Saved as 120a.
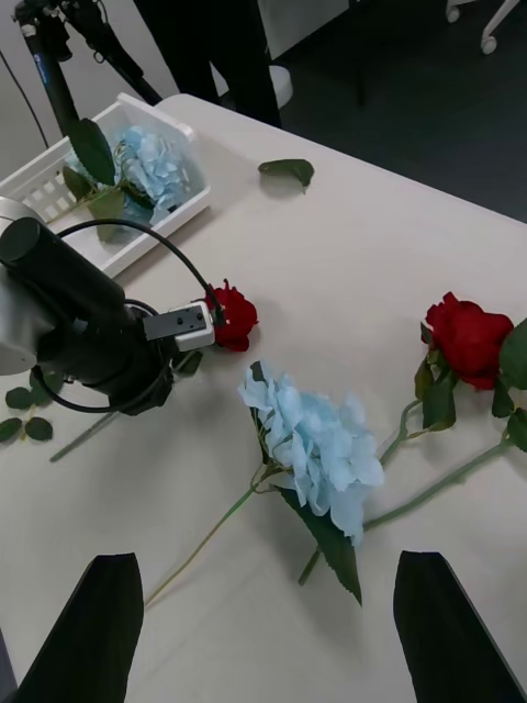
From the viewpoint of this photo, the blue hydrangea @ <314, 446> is 12.5 in away.
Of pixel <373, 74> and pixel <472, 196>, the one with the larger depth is pixel <373, 74>.
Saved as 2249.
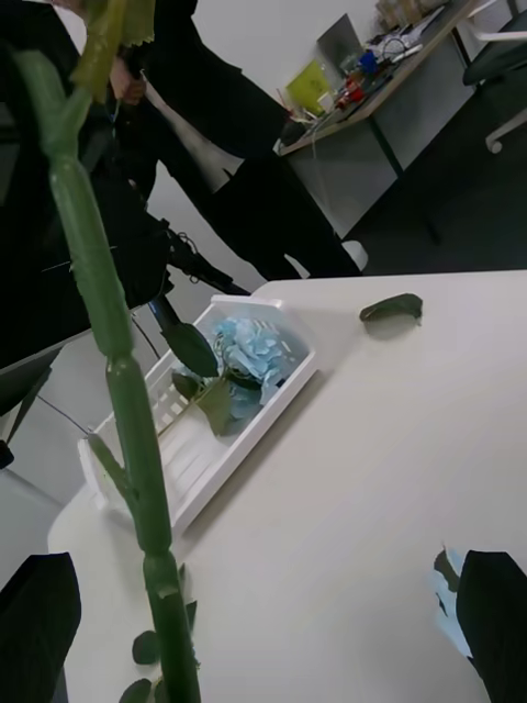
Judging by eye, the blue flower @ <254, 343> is 24.4 in from the camera.
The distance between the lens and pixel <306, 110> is 90.5 in.
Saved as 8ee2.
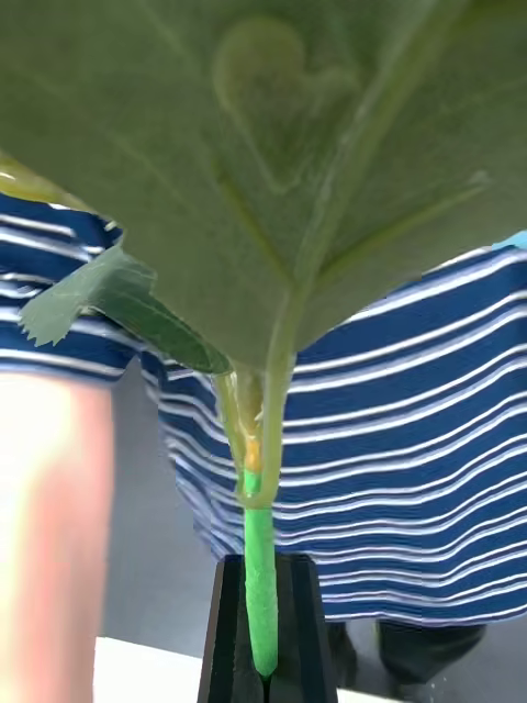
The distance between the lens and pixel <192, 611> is 20.1 in.
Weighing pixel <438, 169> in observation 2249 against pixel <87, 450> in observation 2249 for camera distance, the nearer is pixel <87, 450> in observation 2249.
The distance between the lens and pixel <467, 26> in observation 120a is 81.4 in.
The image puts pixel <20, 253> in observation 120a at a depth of 11.3 in.
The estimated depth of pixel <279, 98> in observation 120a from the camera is 83.8 in.
